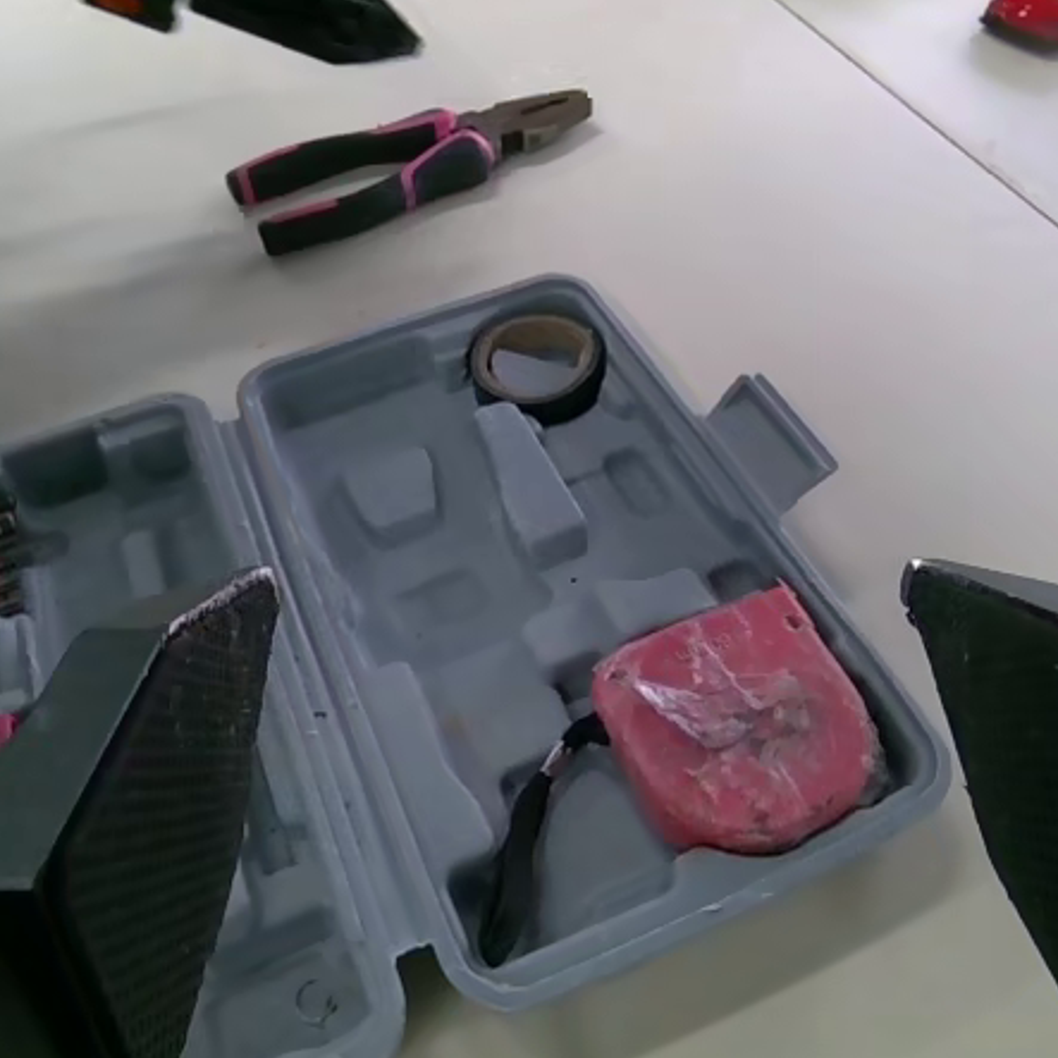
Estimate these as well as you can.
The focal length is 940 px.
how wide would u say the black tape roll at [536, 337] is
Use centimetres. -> ~4 cm.
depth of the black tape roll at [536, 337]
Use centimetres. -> ~31 cm.
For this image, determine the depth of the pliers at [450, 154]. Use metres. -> ~0.37 m.
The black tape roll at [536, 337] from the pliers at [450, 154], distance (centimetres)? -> ~11 cm.
